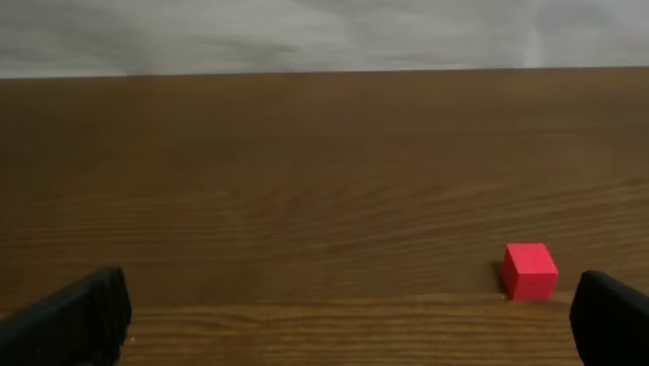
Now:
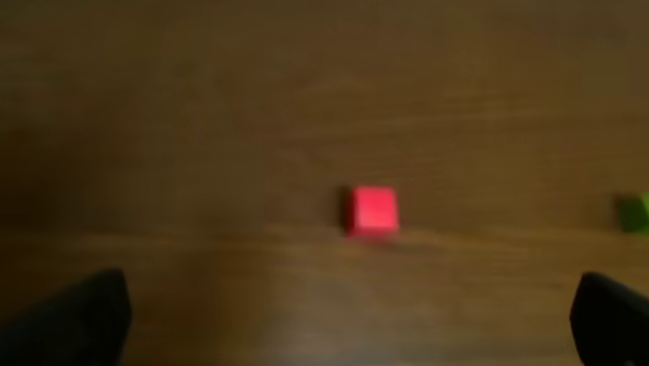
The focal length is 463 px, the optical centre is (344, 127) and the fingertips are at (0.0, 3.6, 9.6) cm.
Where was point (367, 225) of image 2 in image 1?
[526, 272]
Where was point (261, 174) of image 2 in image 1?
[417, 257]
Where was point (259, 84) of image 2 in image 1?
[402, 197]
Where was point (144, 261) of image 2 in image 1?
[327, 325]
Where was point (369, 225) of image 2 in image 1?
[528, 273]
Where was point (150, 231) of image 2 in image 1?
[328, 303]
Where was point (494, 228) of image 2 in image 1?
out of view
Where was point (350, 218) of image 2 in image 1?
[509, 279]
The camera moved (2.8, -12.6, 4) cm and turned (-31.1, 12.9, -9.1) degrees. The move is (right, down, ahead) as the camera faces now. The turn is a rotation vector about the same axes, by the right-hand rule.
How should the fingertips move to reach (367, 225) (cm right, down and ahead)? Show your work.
In image 1: (526, 272)
Lens distortion: small
Without the rotation = (526, 272) rotated by (31.1, -12.9, 9.1) degrees = (405, 30)
Disparity in y = 30 - 225 = -195 px
Pixels from centre = 30 - 127 = -97 px
Depth = (focal length * move down - pixels from centre * move ahead) / disparity = (463 * (-12.6) - (-97) * 4) / (-195) = (-5833.8 - (-388)) / (-195) = -5445.8 / (-195) = 27.9 cm
Right of the camera = (x - centre x) * depth / focal length = (367 - 344) * 27.9 / 463 = 1.4 cm
Down from the camera = (y - centre y) * depth / focal length = (225 - 127) * 27.9 / 463 = 5.9 cm
From the fingertips = (right, down, depth) - fingertips = (1.4, 5.9, 27.9) - (0.0, 3.6, 9.6) = (1.4, 2.3, 18.3) cm
Between the fingers? no
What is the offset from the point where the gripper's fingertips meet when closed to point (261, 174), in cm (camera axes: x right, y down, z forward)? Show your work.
In image 1: (417, 257)
Lens distortion: small
Without the rotation = (417, 257) rotated by (31.1, -12.9, 9.1) degrees = (309, 1)
Disparity in y = 1 - 174 = -173 px
Pixels from centre = 1 - 127 = -126 px
Depth = (focal length * move down - pixels from centre * move ahead) / disparity = (463 * (-12.6) - (-126) * 4) / (-173) = (-5833.8 - (-504)) / (-173) = -5329.8 / (-173) = 30.8 cm
Right of the camera = (x - centre x) * depth / focal length = (261 - 344) * 30.8 / 463 = -5.5 cm
Down from the camera = (y - centre y) * depth / focal length = (174 - 127) * 30.8 / 463 = 3.1 cm
From the fingertips = (right, down, depth) - fingertips = (-5.5, 3.1, 30.8) - (0.0, 3.6, 9.6) = (-5.5, -0.5, 21.2) cm
Between the fingers? no
